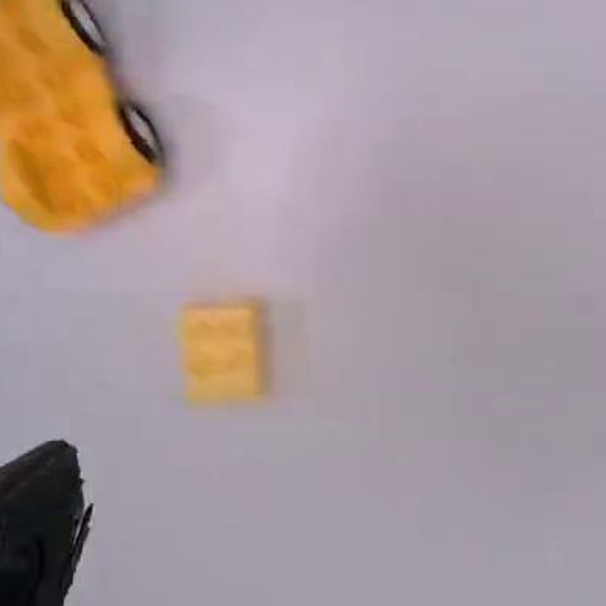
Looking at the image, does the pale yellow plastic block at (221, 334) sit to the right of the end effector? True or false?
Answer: false
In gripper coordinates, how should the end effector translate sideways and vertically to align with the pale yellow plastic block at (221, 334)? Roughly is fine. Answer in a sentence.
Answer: The gripper should go 0.06 m to the left and 0.07 m down.
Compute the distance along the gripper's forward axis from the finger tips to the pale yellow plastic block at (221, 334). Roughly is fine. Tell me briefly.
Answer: About 0.15 m along the axis.
